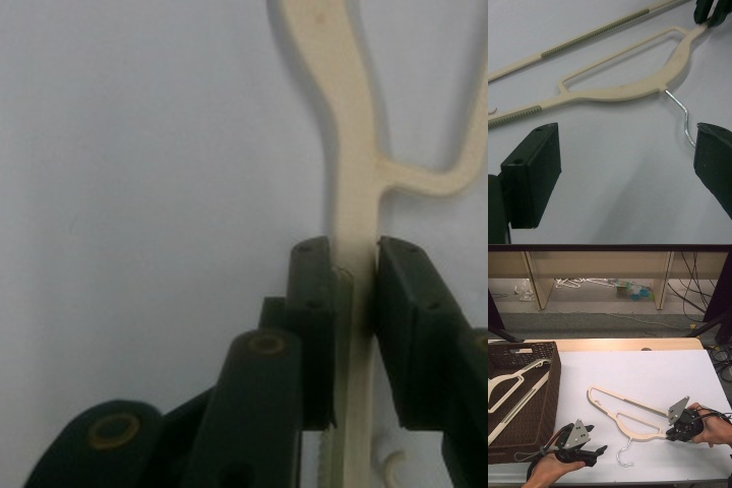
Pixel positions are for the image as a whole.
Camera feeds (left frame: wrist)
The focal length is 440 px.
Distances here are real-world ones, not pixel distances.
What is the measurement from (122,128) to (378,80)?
7.2 cm

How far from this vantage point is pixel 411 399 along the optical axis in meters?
0.071

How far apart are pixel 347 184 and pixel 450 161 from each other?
0.121 ft

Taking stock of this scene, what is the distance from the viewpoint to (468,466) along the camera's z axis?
61mm

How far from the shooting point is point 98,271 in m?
0.127

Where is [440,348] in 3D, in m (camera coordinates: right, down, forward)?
(0.032, 0.017, 0.069)

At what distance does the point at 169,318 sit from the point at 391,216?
2.52 inches

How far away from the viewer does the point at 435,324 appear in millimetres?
68

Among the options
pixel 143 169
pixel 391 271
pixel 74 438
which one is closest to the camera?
pixel 74 438

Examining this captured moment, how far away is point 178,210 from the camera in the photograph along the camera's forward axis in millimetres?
125

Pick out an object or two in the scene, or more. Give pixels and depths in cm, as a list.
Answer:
- narrow cream strip [354,233]: 9.4 cm

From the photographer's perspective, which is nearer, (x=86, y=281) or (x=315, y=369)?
(x=315, y=369)

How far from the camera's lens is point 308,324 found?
0.071 meters

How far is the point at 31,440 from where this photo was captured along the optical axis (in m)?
0.125

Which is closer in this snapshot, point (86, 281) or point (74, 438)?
point (74, 438)

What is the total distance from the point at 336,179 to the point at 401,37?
0.172 ft

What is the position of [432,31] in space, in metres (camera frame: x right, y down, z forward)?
(0.052, -0.059, 0.116)

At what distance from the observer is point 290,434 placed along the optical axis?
0.052 meters
